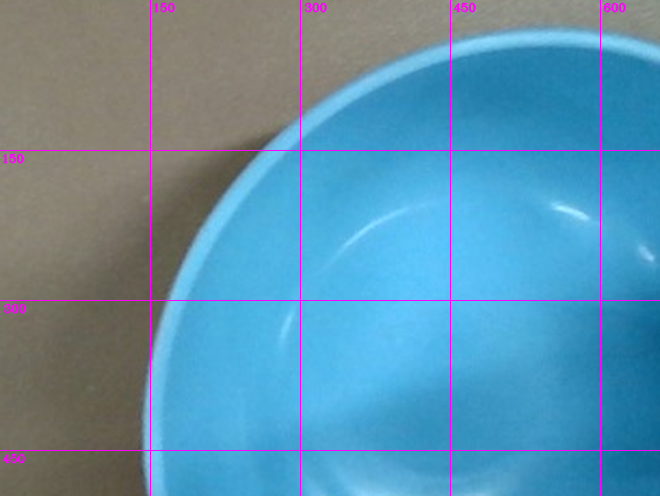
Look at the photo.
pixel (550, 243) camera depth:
19.3 centimeters.
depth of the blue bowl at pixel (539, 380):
19.9 centimeters.
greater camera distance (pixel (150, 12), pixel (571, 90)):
Pixel (150, 12).
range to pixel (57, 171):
18.1 centimeters.
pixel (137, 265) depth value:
18.5 centimeters.
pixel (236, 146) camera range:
18.7 centimeters.
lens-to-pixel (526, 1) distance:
19.6 centimeters.
